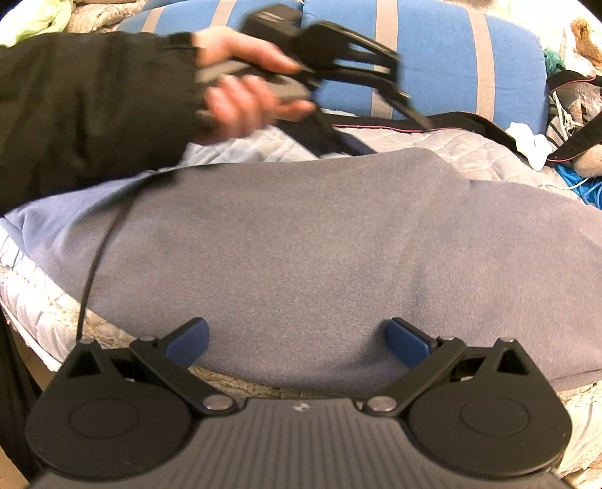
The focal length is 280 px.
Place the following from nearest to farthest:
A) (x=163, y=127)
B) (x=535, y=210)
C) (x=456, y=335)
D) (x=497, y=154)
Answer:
(x=456, y=335), (x=163, y=127), (x=535, y=210), (x=497, y=154)

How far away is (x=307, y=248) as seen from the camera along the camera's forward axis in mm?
175

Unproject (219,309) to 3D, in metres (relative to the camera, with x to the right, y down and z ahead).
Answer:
(-0.045, 0.030, 0.152)

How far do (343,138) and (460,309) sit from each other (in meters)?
0.189

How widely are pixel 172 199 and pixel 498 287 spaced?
0.256 meters

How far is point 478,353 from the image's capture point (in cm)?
7.7

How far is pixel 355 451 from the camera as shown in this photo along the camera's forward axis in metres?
0.042

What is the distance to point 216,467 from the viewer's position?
3.7 cm

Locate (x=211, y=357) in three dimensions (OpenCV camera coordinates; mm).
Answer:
(-46, 53, 134)

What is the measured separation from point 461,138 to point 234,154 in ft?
1.224

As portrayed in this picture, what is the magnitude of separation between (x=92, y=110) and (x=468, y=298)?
0.279 meters

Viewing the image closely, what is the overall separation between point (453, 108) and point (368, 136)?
8.49 inches

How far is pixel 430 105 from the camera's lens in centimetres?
45.1

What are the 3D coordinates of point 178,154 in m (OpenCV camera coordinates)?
(-0.090, -0.075, 0.185)

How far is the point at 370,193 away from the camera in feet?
0.682

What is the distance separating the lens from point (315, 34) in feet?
0.550

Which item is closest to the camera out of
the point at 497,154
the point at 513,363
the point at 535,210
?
the point at 513,363

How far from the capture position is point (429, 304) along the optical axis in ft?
0.486

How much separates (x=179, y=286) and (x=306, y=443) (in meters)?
0.138

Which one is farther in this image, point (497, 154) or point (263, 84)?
point (497, 154)

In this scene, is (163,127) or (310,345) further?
(163,127)

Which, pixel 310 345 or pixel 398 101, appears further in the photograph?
pixel 398 101

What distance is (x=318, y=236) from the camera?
0.182m
